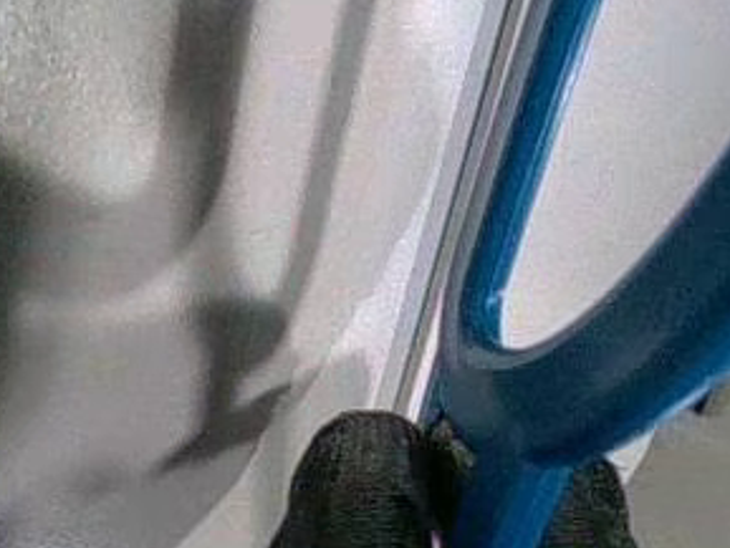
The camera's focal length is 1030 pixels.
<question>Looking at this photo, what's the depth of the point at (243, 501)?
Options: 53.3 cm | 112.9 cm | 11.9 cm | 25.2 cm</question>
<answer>11.9 cm</answer>
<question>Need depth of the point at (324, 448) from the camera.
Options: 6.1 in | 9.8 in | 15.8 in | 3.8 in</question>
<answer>3.8 in</answer>
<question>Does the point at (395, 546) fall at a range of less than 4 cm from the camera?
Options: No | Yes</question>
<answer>No</answer>
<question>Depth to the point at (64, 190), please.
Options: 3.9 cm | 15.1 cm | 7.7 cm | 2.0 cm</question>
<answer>7.7 cm</answer>
